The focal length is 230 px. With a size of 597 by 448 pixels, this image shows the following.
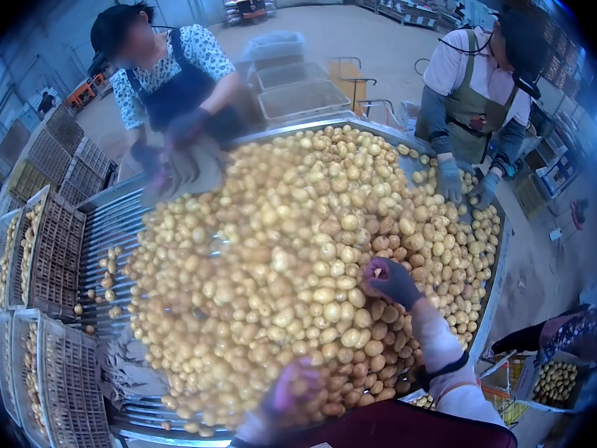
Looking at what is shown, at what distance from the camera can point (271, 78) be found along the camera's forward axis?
1444 millimetres

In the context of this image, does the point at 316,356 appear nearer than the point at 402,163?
Yes

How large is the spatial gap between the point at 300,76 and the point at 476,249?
60.06 inches

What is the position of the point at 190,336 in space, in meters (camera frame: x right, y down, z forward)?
(-0.283, 0.298, 0.504)

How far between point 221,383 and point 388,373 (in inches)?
16.37

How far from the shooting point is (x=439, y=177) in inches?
26.49

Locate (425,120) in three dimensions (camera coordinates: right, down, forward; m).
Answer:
(0.456, -0.370, 0.670)

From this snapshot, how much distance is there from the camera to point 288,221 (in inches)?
24.64

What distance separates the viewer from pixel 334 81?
1.273 meters

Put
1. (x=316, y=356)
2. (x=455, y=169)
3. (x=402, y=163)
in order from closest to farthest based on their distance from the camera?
(x=316, y=356) < (x=455, y=169) < (x=402, y=163)

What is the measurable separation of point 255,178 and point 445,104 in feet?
2.339

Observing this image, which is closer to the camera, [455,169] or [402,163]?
[455,169]

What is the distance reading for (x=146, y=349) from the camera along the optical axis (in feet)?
1.668

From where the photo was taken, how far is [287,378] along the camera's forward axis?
391mm

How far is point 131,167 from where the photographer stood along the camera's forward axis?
157.9 cm

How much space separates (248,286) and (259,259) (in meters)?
0.078

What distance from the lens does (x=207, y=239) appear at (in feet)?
2.119

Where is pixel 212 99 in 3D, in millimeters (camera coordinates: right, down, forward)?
(-253, -375, 578)

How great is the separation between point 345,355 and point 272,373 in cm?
17.2

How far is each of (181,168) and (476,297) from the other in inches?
38.64

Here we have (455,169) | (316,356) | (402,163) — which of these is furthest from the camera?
(402,163)

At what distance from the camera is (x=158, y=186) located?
0.661 m
